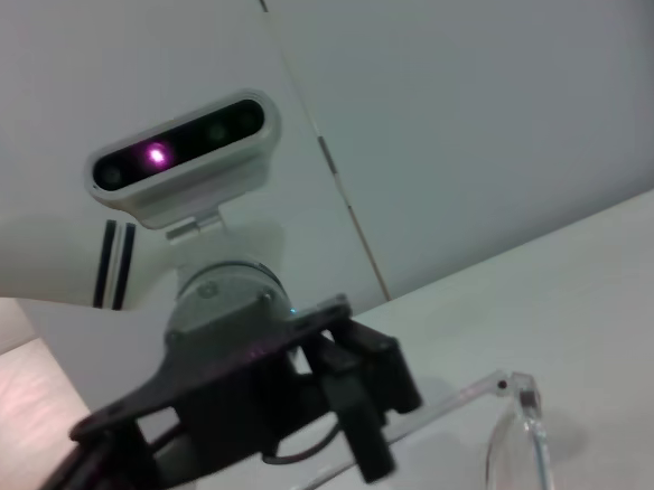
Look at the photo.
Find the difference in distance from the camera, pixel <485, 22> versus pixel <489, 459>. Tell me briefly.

Around 18.2 cm, I think.

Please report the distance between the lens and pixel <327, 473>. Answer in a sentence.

It's 54.7 cm away.

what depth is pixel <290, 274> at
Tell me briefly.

Close to 74.8 cm.

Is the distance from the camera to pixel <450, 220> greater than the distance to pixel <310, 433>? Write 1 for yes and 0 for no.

1

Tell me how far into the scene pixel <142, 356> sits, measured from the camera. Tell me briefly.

76.5 cm.

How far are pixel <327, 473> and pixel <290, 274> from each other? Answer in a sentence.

It comes to 25.5 cm.

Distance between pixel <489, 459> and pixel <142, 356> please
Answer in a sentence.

That's roughly 42.6 cm.

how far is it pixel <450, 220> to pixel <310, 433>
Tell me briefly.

Best guess: 28.4 cm.

